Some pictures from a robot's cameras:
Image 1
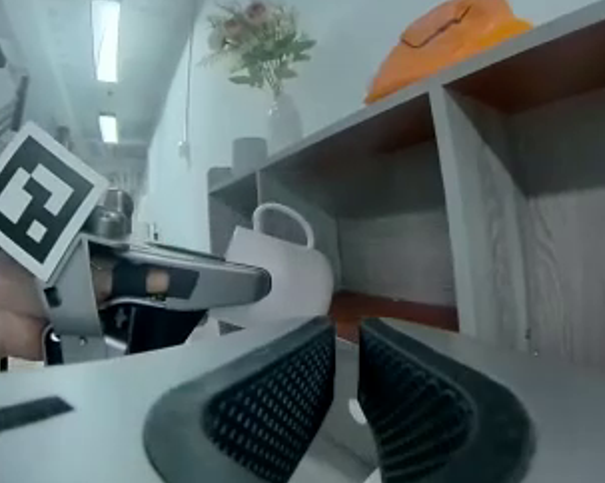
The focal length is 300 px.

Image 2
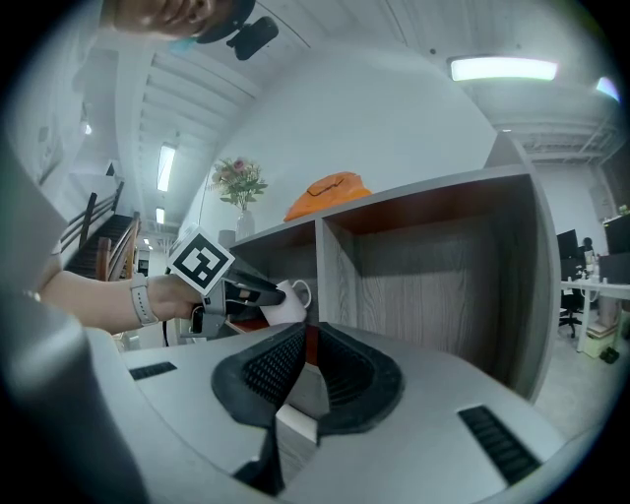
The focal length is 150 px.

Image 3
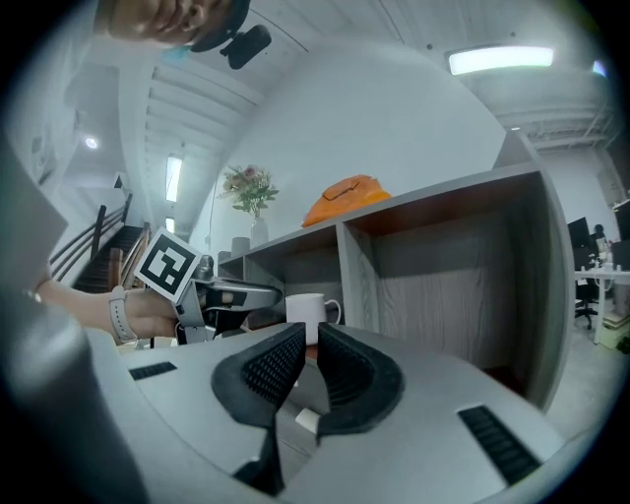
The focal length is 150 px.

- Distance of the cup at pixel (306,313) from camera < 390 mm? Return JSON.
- {"result": true}
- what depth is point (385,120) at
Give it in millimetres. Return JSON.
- {"result_mm": 297}
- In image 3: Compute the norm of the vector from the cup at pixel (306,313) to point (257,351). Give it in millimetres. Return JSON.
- {"result_mm": 218}
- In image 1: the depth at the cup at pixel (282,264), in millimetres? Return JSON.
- {"result_mm": 253}
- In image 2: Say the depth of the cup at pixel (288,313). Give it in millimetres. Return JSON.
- {"result_mm": 281}
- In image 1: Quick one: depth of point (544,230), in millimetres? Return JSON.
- {"result_mm": 231}
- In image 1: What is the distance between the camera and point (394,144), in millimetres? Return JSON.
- {"result_mm": 340}
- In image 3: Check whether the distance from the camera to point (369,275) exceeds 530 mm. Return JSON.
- {"result": false}
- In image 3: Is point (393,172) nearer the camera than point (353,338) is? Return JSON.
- {"result": false}
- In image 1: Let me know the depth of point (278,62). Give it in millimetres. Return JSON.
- {"result_mm": 469}
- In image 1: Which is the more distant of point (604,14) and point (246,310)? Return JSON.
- {"result": "point (246,310)"}
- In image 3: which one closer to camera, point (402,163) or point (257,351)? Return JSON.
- {"result": "point (257,351)"}
